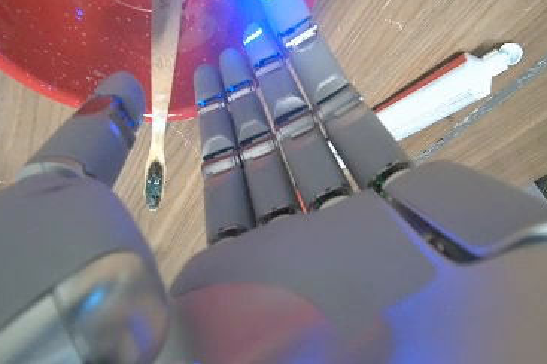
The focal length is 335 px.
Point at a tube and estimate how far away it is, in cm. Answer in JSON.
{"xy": [448, 88], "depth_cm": 27.3}
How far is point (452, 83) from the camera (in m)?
0.271
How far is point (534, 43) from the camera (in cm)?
28.9
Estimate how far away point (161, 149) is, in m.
0.206
